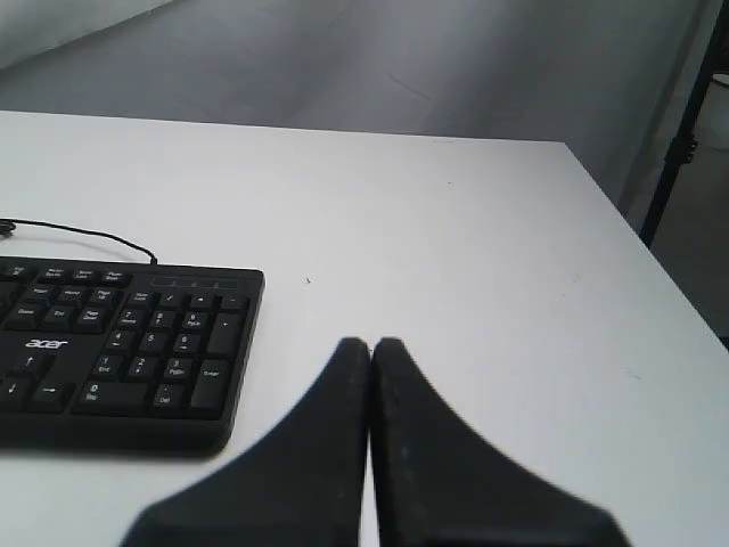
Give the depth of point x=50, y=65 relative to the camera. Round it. Around 33 in.
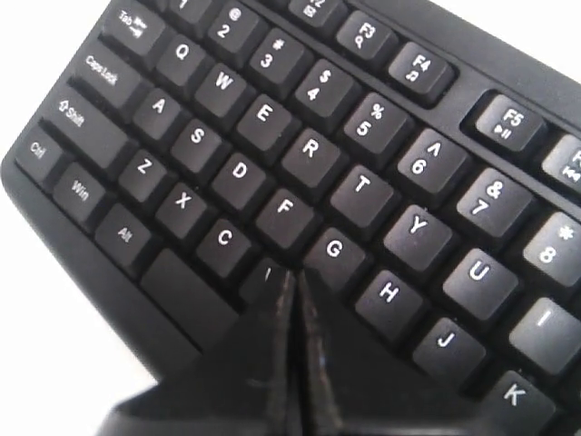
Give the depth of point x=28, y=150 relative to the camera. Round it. Around 7 in.
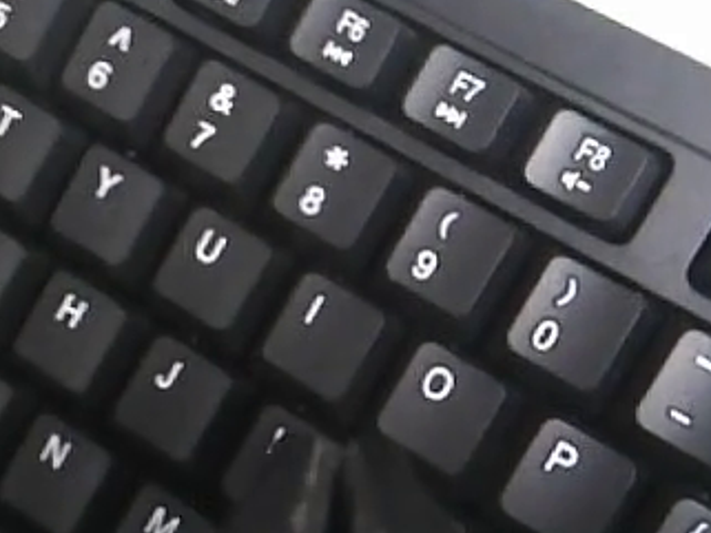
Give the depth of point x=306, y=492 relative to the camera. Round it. Around 4 in.
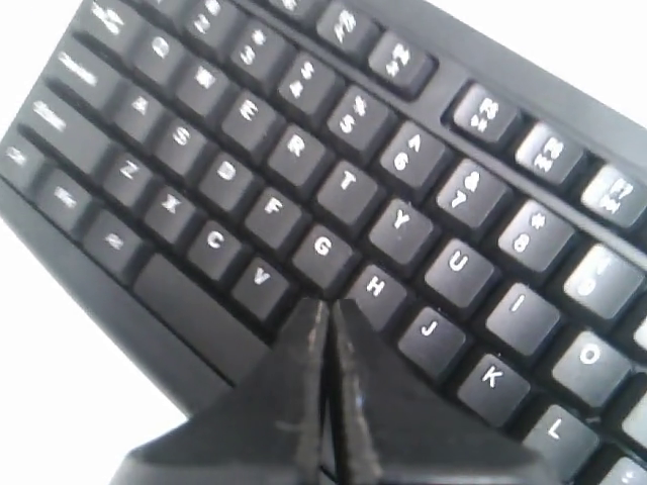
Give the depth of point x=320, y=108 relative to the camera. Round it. Around 6 in.
